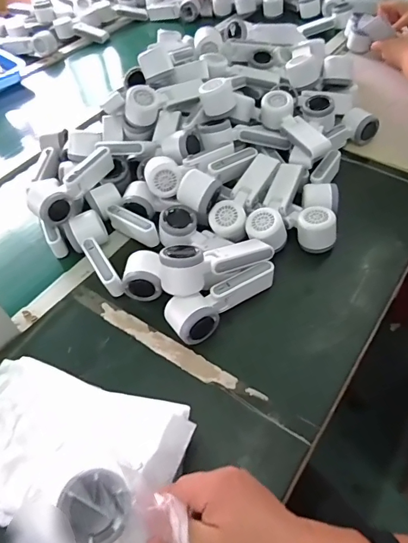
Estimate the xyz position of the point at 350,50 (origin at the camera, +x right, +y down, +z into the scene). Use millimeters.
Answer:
(383, -581, 1098)

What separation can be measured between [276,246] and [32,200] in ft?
1.30

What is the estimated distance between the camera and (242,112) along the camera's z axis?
0.79m

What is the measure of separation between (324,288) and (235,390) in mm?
207

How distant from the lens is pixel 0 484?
1.459ft

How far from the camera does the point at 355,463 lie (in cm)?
124.8

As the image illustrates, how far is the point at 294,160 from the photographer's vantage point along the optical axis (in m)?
0.74

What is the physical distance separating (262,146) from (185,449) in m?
0.54

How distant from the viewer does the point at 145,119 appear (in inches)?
30.53

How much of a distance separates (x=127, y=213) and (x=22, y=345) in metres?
0.26

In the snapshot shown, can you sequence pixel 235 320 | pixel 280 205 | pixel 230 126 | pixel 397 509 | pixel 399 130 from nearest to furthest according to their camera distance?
pixel 235 320 → pixel 280 205 → pixel 230 126 → pixel 399 130 → pixel 397 509

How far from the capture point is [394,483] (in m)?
1.11

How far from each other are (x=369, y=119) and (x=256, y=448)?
65.1 cm

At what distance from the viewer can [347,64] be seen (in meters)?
0.83

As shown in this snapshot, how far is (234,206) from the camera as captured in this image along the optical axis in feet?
2.21

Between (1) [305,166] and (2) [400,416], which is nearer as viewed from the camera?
(1) [305,166]

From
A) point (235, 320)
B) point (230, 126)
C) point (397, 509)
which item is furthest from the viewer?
point (397, 509)

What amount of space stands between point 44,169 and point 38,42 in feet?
2.08

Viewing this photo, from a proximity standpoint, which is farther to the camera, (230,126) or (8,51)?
(8,51)

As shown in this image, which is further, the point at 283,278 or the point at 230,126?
the point at 230,126

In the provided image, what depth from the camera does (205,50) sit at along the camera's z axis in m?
0.88

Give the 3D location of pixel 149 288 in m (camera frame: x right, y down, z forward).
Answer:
(-0.078, 0.024, 0.619)

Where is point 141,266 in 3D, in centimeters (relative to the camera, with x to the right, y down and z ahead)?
(-8.9, -0.8, 61.8)
